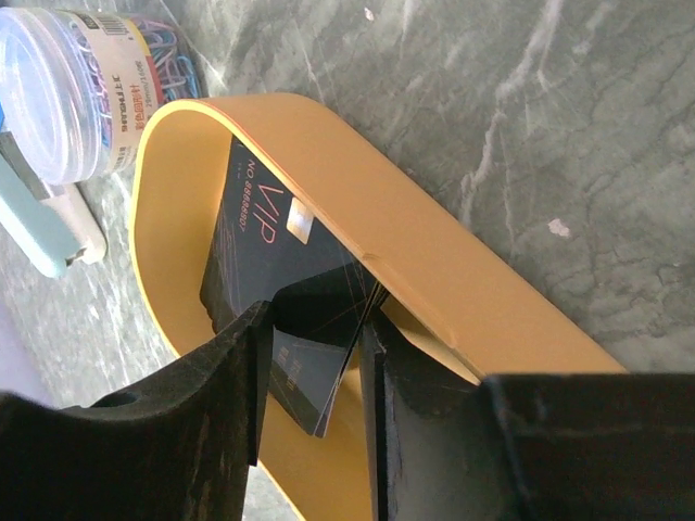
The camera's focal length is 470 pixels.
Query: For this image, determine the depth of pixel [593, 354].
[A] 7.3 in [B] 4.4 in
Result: B
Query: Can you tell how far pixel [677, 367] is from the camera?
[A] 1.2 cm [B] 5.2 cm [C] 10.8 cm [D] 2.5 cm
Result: C
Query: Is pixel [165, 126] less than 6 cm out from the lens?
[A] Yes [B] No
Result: B
